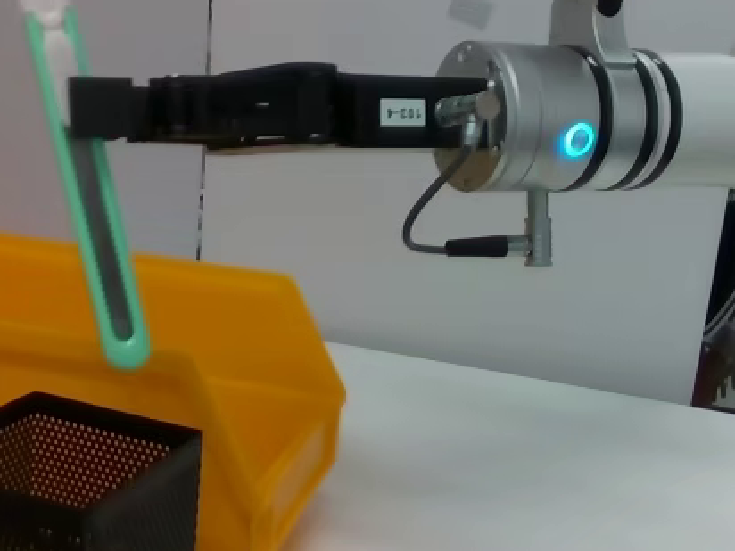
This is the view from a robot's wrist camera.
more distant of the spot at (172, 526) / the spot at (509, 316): The spot at (509, 316).
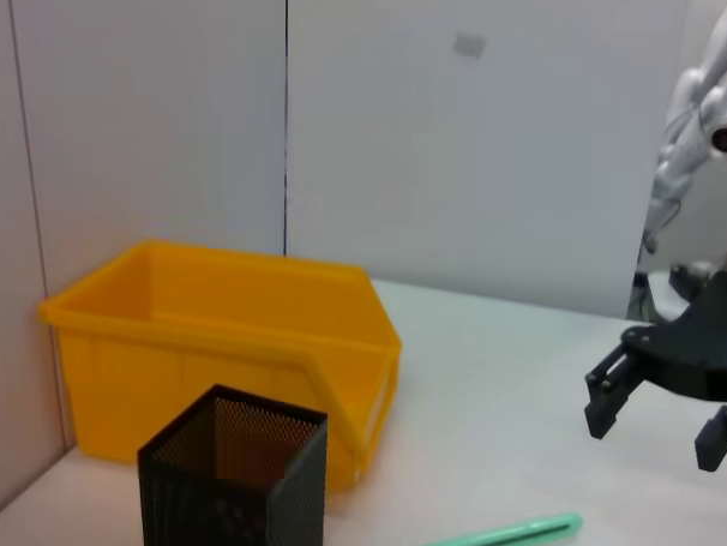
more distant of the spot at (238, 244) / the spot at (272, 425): The spot at (238, 244).
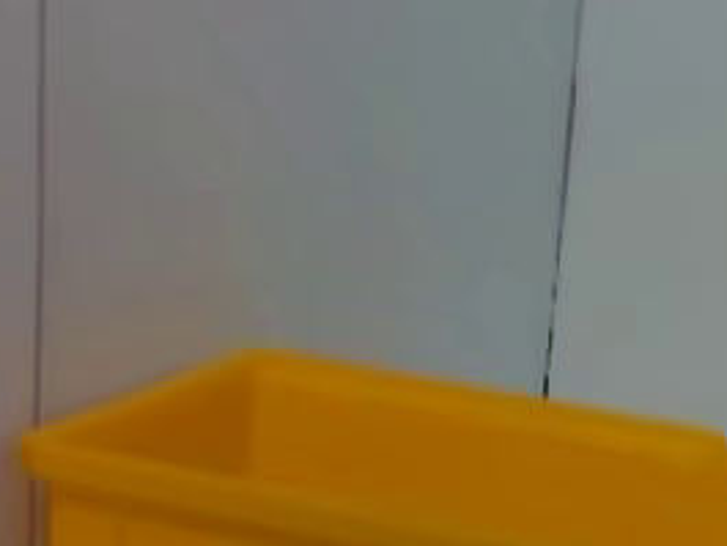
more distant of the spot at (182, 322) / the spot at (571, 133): The spot at (571, 133).
